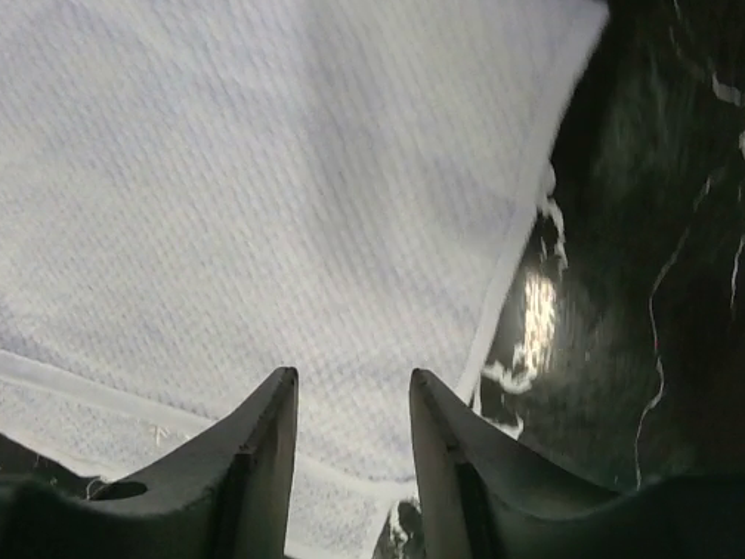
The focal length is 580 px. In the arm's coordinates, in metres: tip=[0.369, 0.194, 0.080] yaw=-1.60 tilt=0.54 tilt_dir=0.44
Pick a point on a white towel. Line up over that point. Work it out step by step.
White towel: pixel (210, 167)
Spot straight below the gripper: (404, 291)
Gap right in the image ≈ -0.069 m
Gap up in the image ≈ 0.043 m
Image right, in the arm's axes = (cos(yaw), sin(yaw)) = (cos(-1.60), sin(-1.60)) = (-0.029, -1.000)
Image up, in the arm's axes = (-sin(yaw), cos(yaw)) = (1.000, -0.029)
Move = gap right · image right + gap up · image up = -0.069 · (-0.029, -1.000) + 0.043 · (1.000, -0.029) = (0.045, 0.068) m
New position = tip + move = (0.369, 0.194) + (0.045, 0.068) = (0.414, 0.262) m
Length of the move = √(0.045² + 0.068²) = 0.082 m
Lined up already (within 0.02 m)? 0.082 ≥ 0.02, so no
